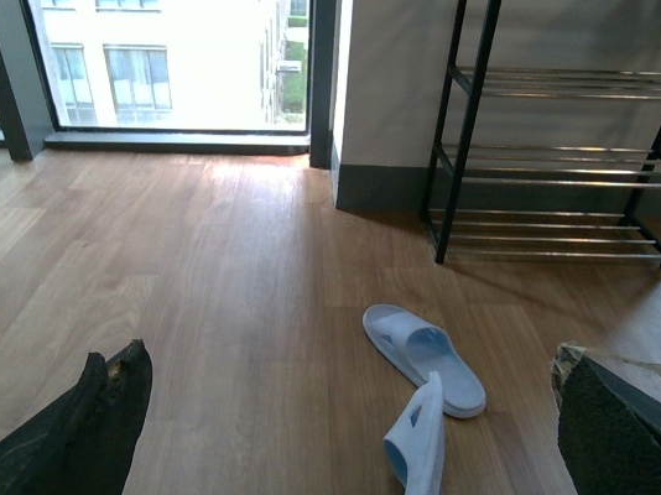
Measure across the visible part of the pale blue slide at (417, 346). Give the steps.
Actual span: about 23.9 cm
Opposite edges: (374, 305), (483, 408)
Span in the image = sqrt((483 - 374)^2 + (408 - 305)^2) = 150 px
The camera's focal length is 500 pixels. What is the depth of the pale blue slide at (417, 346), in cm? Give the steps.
Depth = focal length * actual span / span in the image = 500 * 23.9 / 150 = 79.7 cm
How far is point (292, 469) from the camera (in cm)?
61.7
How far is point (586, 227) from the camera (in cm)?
108.4
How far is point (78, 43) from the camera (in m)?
1.543
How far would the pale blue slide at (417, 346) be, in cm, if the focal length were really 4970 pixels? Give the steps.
Depth = focal length * actual span / span in the image = 4970 * 23.9 / 150 = 791.9 cm
